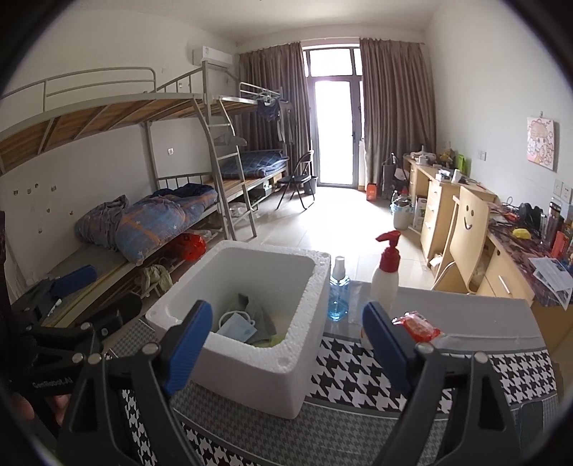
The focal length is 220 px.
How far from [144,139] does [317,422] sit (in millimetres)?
2824

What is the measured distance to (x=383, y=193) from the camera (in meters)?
3.008

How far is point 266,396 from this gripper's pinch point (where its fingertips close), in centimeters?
13.1

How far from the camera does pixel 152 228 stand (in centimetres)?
115.9

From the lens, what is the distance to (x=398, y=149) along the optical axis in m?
2.936

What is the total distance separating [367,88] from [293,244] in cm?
279.4

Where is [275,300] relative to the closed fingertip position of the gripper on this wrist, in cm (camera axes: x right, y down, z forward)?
(-1.8, 4.7, 19.1)

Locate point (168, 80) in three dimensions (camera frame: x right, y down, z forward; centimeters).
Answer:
(-157.1, -216.8, 197.0)

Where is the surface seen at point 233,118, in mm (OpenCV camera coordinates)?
(-963, -2270, 3399)

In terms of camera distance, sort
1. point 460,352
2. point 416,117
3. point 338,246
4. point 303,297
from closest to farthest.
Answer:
1. point 303,297
2. point 460,352
3. point 338,246
4. point 416,117

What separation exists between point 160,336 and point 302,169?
3554 mm

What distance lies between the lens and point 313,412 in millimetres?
234

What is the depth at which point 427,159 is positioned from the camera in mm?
2149

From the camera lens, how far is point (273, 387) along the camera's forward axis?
0.163 m

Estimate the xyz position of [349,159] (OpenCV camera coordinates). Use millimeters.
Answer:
(1082, -1475, 3503)

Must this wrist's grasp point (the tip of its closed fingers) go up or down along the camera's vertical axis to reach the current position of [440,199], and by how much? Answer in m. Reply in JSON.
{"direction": "up", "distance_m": 0.381}

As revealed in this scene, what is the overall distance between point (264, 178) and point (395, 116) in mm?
2324

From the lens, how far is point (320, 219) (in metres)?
2.626

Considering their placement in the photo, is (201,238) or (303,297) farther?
(201,238)

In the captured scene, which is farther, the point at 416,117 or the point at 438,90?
the point at 416,117

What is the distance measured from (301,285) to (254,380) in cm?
15.2

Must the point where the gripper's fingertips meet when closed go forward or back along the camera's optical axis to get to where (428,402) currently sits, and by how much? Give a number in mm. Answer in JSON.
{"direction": "back", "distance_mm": 83}

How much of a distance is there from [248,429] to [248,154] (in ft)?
12.741

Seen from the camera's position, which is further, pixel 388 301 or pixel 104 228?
pixel 104 228

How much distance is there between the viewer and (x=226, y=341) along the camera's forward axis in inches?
6.80

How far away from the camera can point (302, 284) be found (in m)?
0.295

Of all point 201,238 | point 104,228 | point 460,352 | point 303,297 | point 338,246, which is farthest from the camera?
point 338,246
